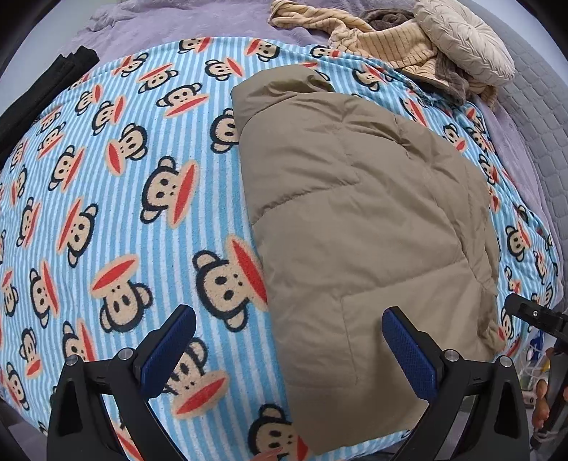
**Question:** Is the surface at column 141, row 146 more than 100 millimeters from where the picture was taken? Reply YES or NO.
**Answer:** YES.

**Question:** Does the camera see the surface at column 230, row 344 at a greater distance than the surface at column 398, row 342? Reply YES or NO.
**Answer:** YES.

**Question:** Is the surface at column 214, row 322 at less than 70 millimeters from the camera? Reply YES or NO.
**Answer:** NO.

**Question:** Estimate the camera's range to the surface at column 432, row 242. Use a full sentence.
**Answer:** Looking through the camera, the surface at column 432, row 242 is about 133 millimeters away.

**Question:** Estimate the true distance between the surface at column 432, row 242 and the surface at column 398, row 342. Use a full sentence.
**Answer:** The surface at column 398, row 342 lies at a distance from the surface at column 432, row 242 of about 83 millimeters.

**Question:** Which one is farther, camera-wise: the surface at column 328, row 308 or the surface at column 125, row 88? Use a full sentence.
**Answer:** Ranking the surface at column 328, row 308 and the surface at column 125, row 88 by depth, the farther comes out as the surface at column 125, row 88.

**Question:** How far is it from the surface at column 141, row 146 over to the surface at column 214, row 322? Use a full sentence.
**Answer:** The estimated distance from the surface at column 214, row 322 to the surface at column 141, row 146 is 222 millimeters.

